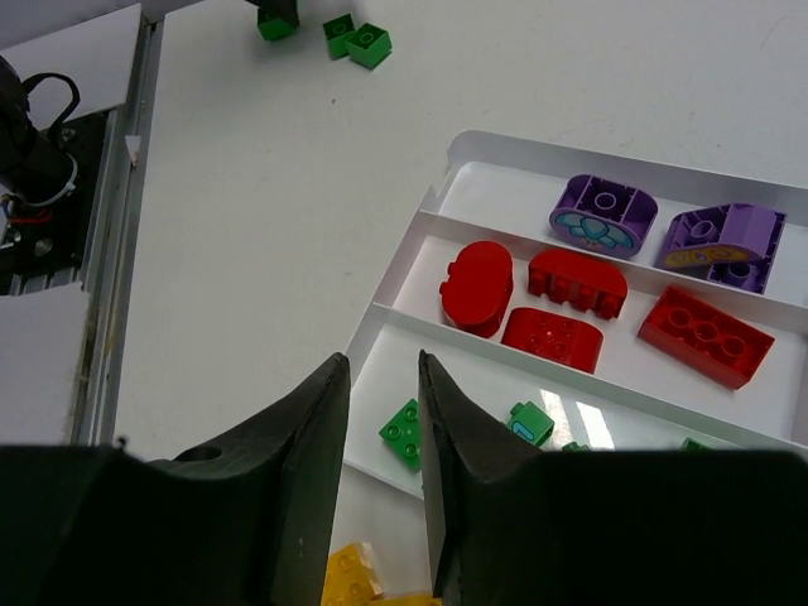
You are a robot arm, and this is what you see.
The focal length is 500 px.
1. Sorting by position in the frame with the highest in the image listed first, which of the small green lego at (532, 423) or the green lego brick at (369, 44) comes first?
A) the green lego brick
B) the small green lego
A
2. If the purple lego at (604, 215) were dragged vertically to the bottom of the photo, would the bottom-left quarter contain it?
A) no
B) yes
A
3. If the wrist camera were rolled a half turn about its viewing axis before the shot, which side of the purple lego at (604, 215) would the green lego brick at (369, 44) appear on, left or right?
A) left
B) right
B
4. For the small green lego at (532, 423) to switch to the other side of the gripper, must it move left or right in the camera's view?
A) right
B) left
B
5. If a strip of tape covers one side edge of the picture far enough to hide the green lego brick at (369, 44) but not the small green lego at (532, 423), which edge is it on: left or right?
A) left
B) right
A
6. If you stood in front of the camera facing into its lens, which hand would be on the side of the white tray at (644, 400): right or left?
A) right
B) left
B
